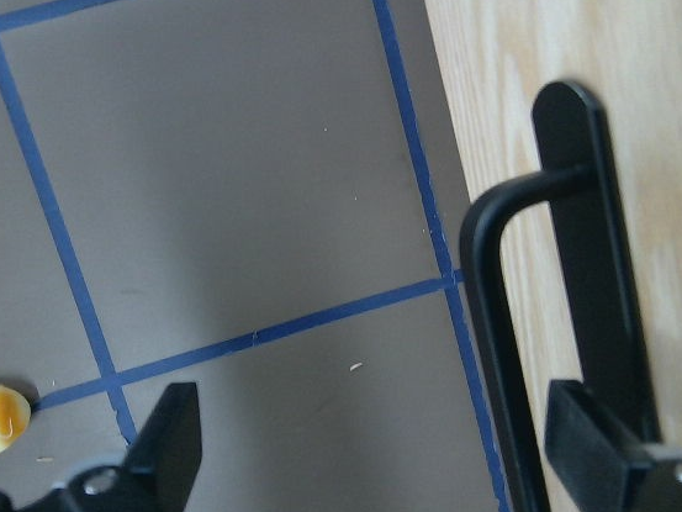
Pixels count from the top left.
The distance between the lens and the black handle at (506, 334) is 143 mm.
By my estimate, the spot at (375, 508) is 417 mm from the camera.
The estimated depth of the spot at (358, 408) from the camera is 405 mm.
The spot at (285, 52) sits 370 mm from the camera.
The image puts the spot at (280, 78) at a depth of 371 mm.
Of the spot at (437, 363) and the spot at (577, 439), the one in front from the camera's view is the spot at (577, 439).
